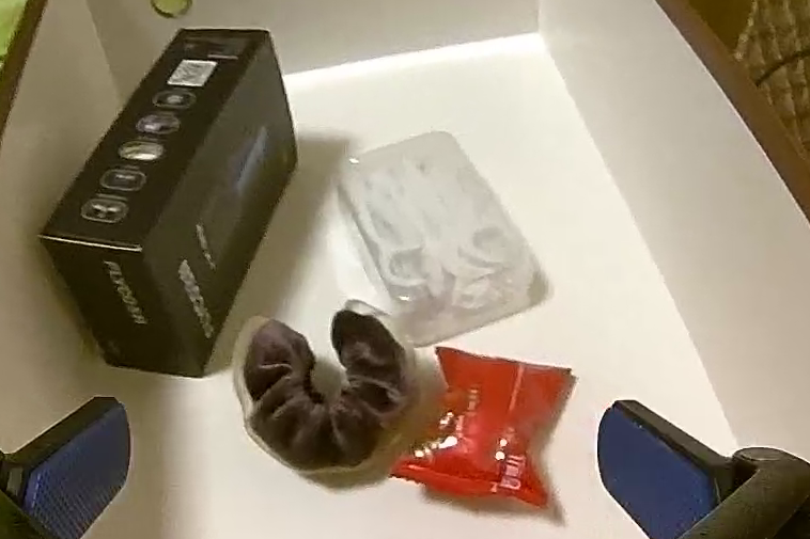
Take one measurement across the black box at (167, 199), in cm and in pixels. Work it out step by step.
True span ~ 14.5 cm
Endpoints: (101, 353), (242, 30)
Apparent span = sqrt((242 - 101)**2 + (353 - 30)**2) = 352 px
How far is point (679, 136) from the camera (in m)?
0.28
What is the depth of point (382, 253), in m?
0.31
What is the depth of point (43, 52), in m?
0.31
